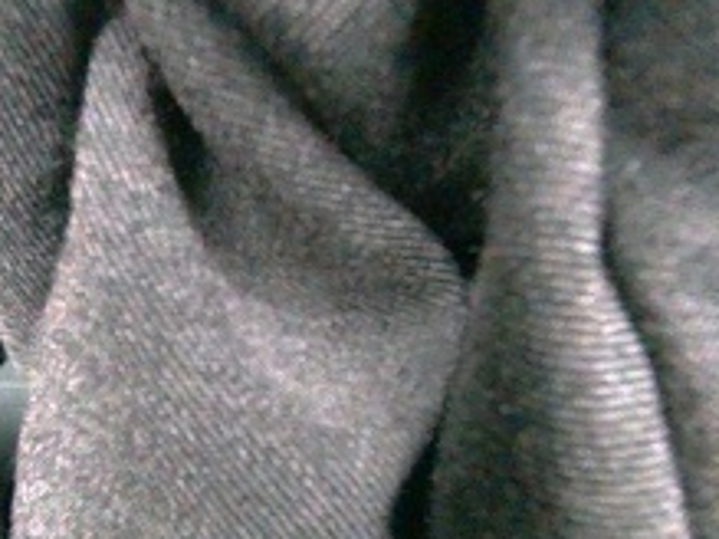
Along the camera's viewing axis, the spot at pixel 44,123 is 65 millimeters out.
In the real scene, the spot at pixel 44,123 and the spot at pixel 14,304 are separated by 19 millimeters, point to point.
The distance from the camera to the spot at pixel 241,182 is 65 millimeters.
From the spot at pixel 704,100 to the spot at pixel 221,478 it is 49 millimeters.
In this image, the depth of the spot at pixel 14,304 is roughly 69 millimeters.
